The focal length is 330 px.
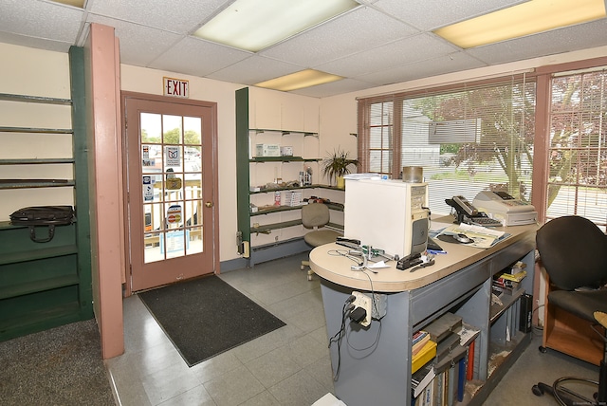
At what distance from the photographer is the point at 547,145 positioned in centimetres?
317

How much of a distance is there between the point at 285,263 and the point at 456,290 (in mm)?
3353

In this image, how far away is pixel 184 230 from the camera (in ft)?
13.8

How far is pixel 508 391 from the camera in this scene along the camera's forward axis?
7.66 feet

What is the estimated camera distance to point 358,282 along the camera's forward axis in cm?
154

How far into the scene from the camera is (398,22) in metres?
2.44

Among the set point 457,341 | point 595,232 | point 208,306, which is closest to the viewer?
point 457,341

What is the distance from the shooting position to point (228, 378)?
2400 millimetres

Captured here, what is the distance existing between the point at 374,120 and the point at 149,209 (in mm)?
3182

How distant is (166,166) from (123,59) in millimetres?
1205

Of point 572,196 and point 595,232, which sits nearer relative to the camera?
point 595,232

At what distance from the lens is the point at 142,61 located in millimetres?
3486

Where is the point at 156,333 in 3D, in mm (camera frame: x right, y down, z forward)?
(-1335, 1181, 2998)

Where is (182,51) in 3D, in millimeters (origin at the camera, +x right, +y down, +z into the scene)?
(-1151, -1440, 3152)

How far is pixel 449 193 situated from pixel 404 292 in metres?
2.76

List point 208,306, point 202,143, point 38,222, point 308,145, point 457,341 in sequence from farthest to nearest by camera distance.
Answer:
point 308,145
point 202,143
point 208,306
point 38,222
point 457,341

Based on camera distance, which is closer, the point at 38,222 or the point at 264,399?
the point at 264,399

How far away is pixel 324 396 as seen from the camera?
2.04 meters

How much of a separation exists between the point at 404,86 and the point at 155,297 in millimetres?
3969

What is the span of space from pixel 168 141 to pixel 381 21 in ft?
9.04

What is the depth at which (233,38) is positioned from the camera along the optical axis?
288cm

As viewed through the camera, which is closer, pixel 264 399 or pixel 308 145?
pixel 264 399

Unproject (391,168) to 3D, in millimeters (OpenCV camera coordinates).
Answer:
(1193, -471, 4504)
